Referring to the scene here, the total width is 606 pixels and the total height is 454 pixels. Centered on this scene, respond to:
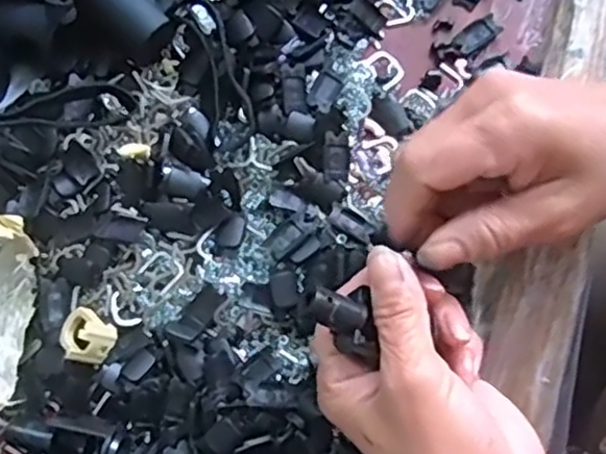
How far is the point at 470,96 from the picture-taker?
0.860 feet

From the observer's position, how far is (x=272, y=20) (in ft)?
1.167

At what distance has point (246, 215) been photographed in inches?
13.44

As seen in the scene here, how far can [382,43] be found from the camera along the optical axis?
366 mm

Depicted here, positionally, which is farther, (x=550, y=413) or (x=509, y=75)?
(x=550, y=413)

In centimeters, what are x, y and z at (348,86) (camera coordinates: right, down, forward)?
(2.3, -7.0, 35.1)

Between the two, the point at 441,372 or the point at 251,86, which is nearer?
the point at 441,372

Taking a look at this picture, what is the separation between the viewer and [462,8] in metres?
0.369

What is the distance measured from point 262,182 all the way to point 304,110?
4.1cm

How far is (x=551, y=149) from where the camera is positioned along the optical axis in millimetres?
248

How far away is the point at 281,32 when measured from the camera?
0.360m

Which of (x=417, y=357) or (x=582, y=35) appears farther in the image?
(x=582, y=35)

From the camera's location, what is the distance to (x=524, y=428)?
0.272 metres

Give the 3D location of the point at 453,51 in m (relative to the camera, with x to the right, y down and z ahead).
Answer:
(0.077, -0.091, 0.364)

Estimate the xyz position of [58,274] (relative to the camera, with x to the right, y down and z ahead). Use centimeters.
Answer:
(-11.8, 2.3, 33.0)

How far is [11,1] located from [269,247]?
176 millimetres

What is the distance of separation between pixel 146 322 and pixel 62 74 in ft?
0.445

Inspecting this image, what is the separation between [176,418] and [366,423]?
0.341 feet

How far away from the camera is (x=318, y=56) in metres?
0.349

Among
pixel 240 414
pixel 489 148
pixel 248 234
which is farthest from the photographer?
pixel 248 234

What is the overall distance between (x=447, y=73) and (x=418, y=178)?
0.425ft

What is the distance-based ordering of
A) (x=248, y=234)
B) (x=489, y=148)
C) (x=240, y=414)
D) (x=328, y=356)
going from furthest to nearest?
(x=248, y=234)
(x=240, y=414)
(x=328, y=356)
(x=489, y=148)

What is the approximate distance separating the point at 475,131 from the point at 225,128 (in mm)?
138
